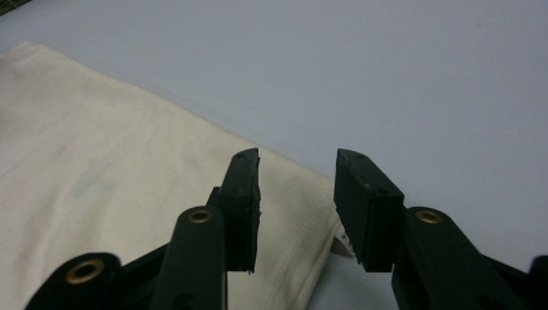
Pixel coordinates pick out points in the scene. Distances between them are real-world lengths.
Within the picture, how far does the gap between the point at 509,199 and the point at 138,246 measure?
0.560 feet

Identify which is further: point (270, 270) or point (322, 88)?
point (322, 88)

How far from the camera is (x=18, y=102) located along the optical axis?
0.691ft

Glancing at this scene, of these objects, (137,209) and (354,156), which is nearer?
(354,156)

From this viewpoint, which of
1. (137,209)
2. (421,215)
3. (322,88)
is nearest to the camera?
(421,215)

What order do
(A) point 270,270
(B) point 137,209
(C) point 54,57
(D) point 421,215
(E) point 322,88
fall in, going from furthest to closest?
(C) point 54,57 > (E) point 322,88 > (B) point 137,209 > (A) point 270,270 > (D) point 421,215

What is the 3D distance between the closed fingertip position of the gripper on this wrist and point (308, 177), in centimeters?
2.5

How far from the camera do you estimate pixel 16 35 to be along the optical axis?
0.276 m

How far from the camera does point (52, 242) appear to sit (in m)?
0.139

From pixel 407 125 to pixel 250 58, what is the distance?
0.394ft

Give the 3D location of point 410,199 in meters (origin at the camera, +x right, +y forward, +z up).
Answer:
(0.064, 0.131, -0.021)

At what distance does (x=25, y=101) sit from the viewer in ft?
0.690

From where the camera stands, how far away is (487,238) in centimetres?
11.7

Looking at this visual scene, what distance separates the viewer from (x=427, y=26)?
209 mm

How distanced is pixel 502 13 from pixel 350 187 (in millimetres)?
227

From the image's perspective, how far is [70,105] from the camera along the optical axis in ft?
0.661

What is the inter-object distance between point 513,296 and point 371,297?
71 millimetres

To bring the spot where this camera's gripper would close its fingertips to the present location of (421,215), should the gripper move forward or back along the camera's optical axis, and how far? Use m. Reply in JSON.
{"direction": "back", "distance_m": 0.044}

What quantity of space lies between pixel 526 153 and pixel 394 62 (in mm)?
91

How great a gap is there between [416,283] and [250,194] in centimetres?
4.3

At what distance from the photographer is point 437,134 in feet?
0.495

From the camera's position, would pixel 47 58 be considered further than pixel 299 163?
Yes

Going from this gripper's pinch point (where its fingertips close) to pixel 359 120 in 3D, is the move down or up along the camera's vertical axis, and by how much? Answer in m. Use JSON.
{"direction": "up", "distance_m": 0.026}

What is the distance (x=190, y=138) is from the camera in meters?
0.167

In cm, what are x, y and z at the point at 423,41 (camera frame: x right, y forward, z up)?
(10.7, 19.9, 8.0)

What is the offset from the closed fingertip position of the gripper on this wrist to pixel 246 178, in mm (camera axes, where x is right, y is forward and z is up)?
(-17, -33, 0)

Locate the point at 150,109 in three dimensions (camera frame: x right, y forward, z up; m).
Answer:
(-0.082, 0.187, 0.030)
